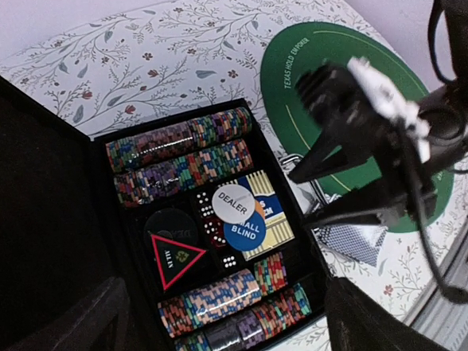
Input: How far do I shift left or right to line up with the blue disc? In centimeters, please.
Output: It's 2.0 cm to the right.
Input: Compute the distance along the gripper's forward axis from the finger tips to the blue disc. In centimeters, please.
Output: That'd be 15.6 cm.
